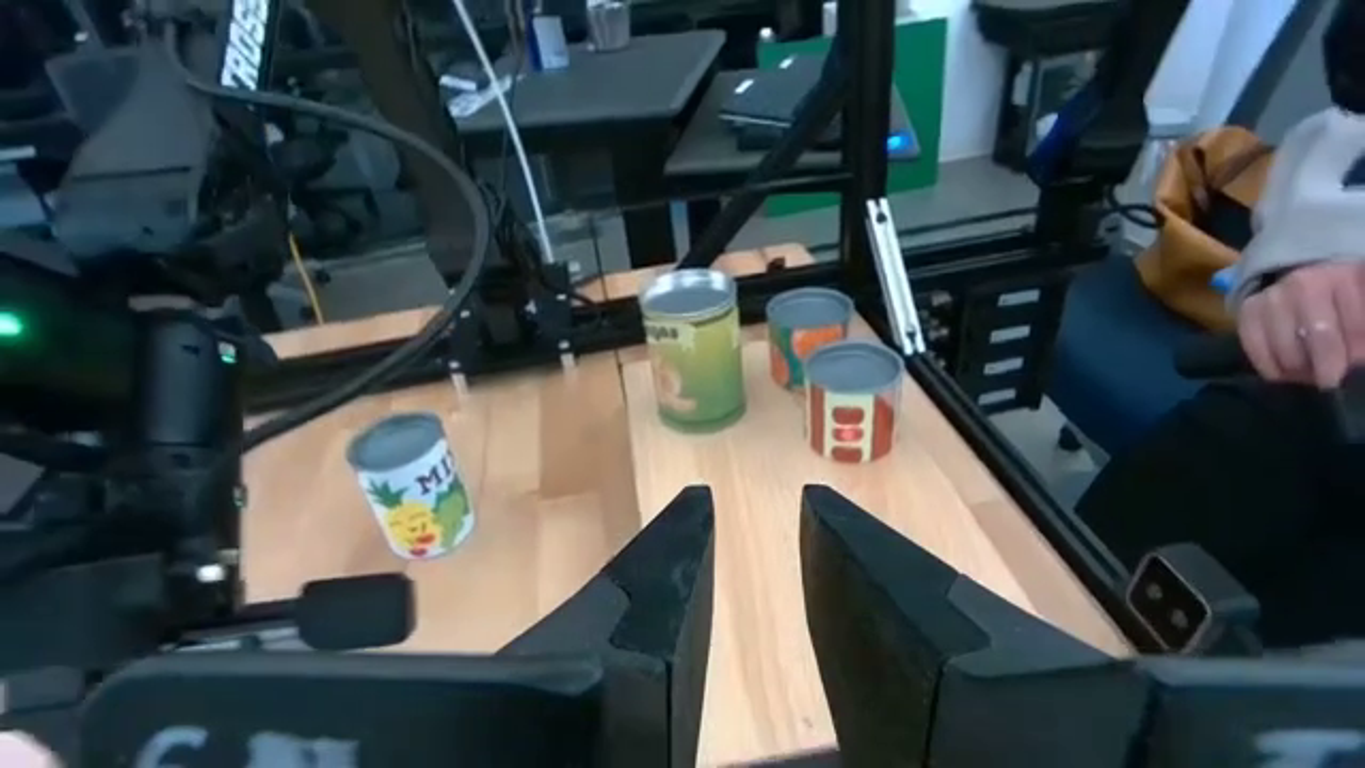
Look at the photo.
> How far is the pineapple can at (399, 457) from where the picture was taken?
45.5 centimeters
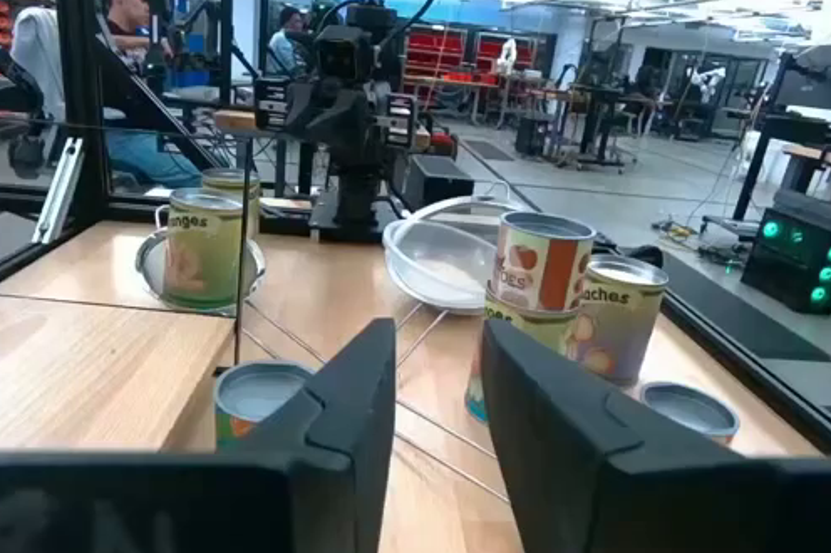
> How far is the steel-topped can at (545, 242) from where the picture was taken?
34.8 centimeters
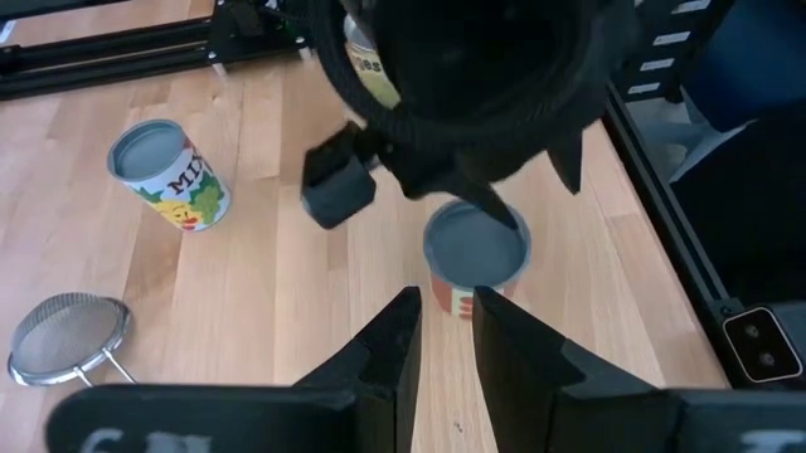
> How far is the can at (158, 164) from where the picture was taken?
32.7 centimeters
